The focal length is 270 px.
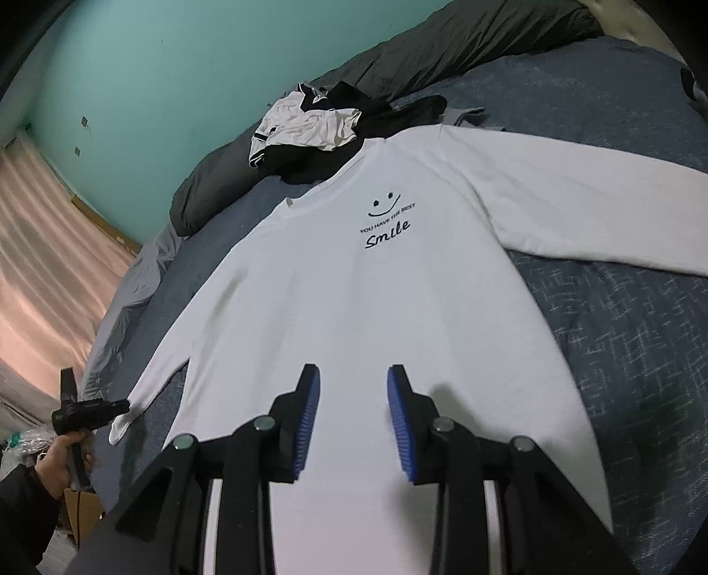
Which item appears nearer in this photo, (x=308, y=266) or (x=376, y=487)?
(x=376, y=487)

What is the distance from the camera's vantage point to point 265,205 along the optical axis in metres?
0.579

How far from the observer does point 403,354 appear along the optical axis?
0.522 ft

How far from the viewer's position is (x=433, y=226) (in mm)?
202

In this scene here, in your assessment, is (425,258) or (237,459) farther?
(425,258)

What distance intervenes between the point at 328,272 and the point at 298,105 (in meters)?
0.614

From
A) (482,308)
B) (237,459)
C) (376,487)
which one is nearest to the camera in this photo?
(237,459)

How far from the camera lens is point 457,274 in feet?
0.544

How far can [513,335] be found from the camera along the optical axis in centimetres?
12.4

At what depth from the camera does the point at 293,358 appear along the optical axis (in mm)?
212

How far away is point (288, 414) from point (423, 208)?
195 mm

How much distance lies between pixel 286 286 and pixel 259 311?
0.043 metres

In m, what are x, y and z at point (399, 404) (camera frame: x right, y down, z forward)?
(0.017, 0.039, 0.100)

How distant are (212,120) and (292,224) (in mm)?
999

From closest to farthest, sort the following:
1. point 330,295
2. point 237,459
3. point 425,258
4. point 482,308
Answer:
point 237,459 → point 482,308 → point 425,258 → point 330,295

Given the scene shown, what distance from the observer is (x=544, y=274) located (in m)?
0.137

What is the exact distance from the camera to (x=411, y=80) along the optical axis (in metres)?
0.493

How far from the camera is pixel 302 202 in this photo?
413mm

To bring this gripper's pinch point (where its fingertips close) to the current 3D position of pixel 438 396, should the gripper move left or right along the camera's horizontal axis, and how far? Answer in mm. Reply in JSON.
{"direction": "right", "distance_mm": 42}

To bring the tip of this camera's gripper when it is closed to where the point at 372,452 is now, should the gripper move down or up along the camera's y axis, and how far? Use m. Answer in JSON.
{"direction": "down", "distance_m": 0.043}

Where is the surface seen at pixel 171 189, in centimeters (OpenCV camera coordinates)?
(-99.5, -62.4, 114.6)

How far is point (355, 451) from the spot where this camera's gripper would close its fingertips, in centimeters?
4.6

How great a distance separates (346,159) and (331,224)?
192mm

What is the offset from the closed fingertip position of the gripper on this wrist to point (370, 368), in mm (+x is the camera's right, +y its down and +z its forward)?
(8, 3, 37)

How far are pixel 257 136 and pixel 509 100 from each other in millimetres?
651

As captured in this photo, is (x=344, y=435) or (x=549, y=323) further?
(x=344, y=435)

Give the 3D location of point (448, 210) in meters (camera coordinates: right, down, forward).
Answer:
(0.074, -0.075, 0.200)
